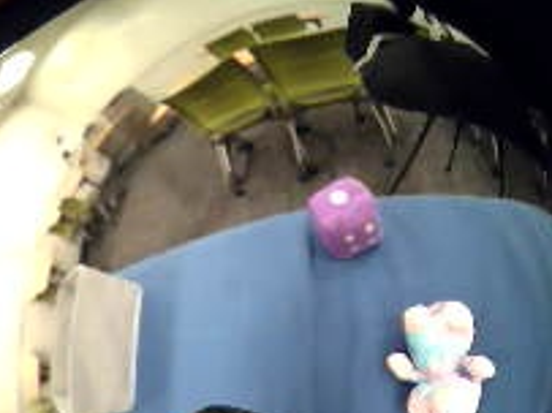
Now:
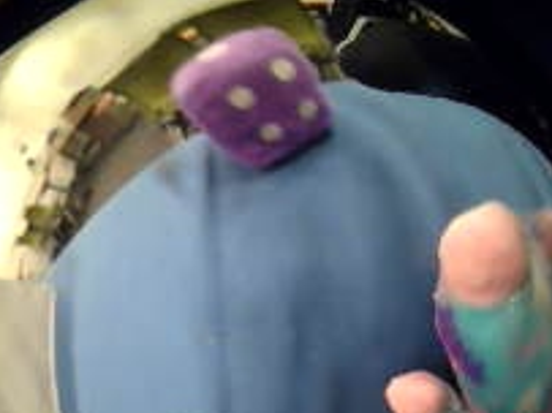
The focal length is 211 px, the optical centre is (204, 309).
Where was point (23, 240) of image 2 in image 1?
[54, 229]
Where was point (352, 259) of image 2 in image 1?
[372, 306]
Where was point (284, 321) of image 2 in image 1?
[340, 330]
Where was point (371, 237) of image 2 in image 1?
[382, 298]
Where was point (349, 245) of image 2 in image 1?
[372, 300]
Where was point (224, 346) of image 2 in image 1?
[309, 340]
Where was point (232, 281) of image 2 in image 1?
[316, 308]
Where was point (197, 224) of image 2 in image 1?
[295, 273]
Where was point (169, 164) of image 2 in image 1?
[273, 224]
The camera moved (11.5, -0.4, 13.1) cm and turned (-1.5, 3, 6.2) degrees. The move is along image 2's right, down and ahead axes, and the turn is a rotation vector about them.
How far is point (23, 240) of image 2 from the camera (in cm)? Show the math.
Same point in image 1: (54, 229)
Lens distortion: too large to triangulate
Estimated depth ≈ 227.1 cm
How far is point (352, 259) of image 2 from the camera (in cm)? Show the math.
Same point in image 1: (372, 306)
Lens distortion: too large to triangulate
Estimated depth ≈ 9.6 cm
